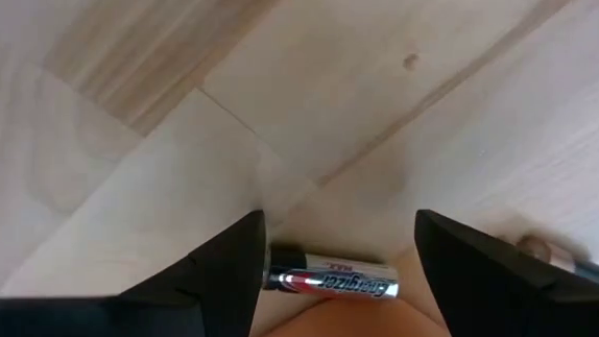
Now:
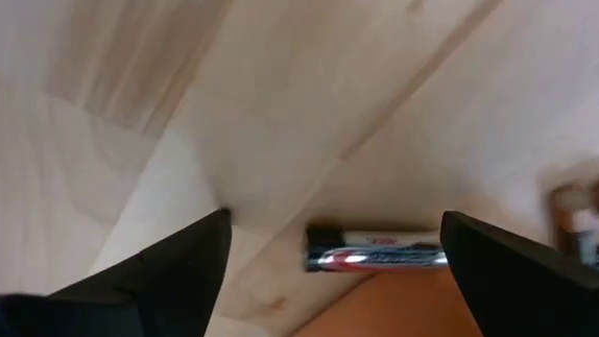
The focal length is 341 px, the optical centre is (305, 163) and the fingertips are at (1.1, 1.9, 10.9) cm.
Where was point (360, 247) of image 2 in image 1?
[318, 270]
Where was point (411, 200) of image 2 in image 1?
[372, 233]
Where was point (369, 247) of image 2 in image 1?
[327, 272]
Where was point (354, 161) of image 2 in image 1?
[329, 188]
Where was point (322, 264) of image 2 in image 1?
[280, 285]
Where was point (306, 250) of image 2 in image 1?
[267, 268]
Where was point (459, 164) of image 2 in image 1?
[422, 200]
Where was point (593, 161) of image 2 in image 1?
[524, 218]
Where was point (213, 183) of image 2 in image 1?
[186, 188]
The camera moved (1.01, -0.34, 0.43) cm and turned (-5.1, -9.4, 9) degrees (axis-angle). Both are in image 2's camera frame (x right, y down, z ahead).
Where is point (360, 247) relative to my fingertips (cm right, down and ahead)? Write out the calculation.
Match in image 1: (318, 270)
Lens distortion: small
With the camera's turn undone = (318, 270) rotated by (5.1, 9.4, -9) degrees = (388, 232)
Disparity in x = 388 - 360 = 28 px
Pixels from centre = 388 - 305 = 83 px
Depth = (focal length · move right - pixels from centre · move ahead) / disparity = (341 · 1.01 - 83 · 0.43) / 28 = (344.41 - 35.69) / 28 = 308.72 / 28 = 11.0 cm
Right of the camera = (x - centre x) · depth / focal length = (360 - 305) · 11.0 / 341 = 1.8 cm
Down from the camera = (y - centre y) · depth / focal length = (247 - 163) · 11.0 / 341 = 2.7 cm
Offset = (right, down, depth) - fingertips = (1.8, 2.7, 11.0) - (1.1, 1.9, 10.9) = (0.7, 0.8, 0.1) cm
Between the fingers? yes
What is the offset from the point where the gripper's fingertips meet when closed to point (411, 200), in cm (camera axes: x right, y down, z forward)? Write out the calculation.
Match in image 1: (372, 233)
Lens distortion: small
With the camera's turn undone = (372, 233) rotated by (5.1, 9.4, -9) degrees = (439, 188)
Disparity in x = 439 - 411 = 28 px
Pixels from centre = 439 - 305 = 134 px
Depth = (focal length · move right - pixels from centre · move ahead) / disparity = (341 · 1.01 - 134 · 0.43) / 28 = (344.41 - 57.62) / 28 = 286.79 / 28 = 10.2 cm
Right of the camera = (x - centre x) · depth / focal length = (411 - 305) · 10.2 / 341 = 3.2 cm
Down from the camera = (y - centre y) · depth / focal length = (200 - 163) · 10.2 / 341 = 1.1 cm
Offset = (right, down, depth) - fingertips = (3.2, 1.1, 10.2) - (1.1, 1.9, 10.9) = (2.1, -0.8, -0.7) cm
Between the fingers? maybe
